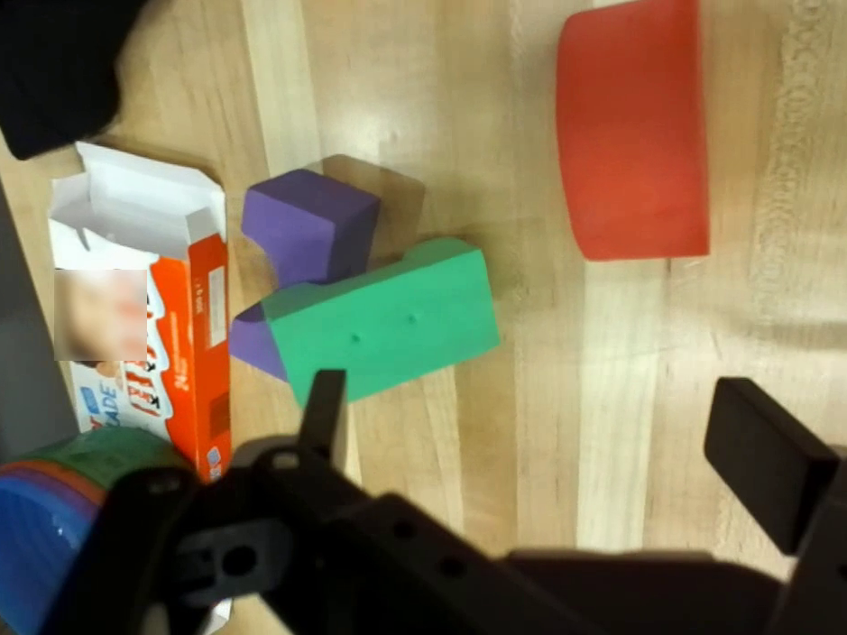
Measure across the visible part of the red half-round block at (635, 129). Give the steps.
Physical span ≈ 3.8 cm
Opposite edges: (556, 134), (705, 126)
Span in pixels = √((705 − 556)² + (134 − 126)²) = 149 px
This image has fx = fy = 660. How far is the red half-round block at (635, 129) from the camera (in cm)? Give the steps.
Depth = focal length × physical span ÷ span in pixels = 660 × 3.8 ÷ 149 = 16.8 cm
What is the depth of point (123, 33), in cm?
27.2
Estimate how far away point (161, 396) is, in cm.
32.0
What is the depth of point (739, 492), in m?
0.146
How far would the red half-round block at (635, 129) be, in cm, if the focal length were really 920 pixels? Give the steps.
Depth = focal length × physical span ÷ span in pixels = 920 × 3.8 ÷ 149 = 23.5 cm
